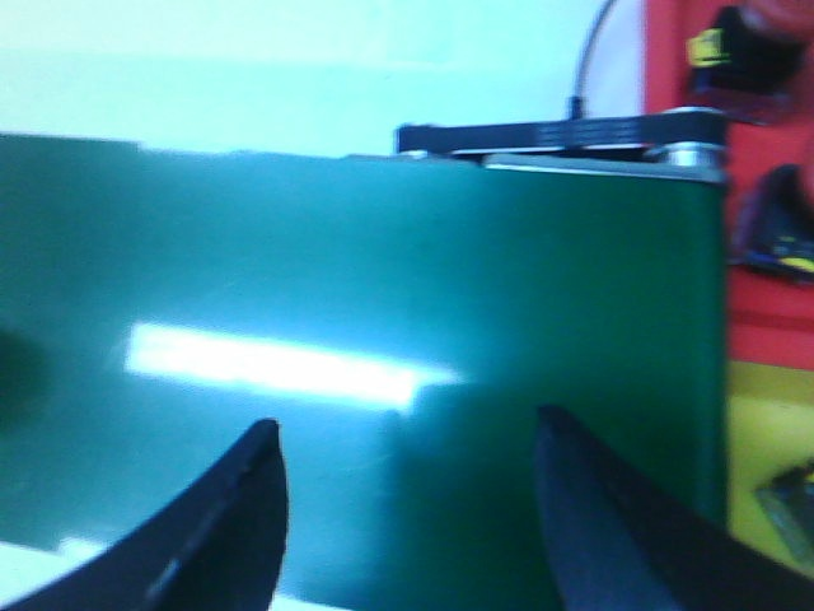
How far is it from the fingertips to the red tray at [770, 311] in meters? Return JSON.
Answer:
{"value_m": 0.203}
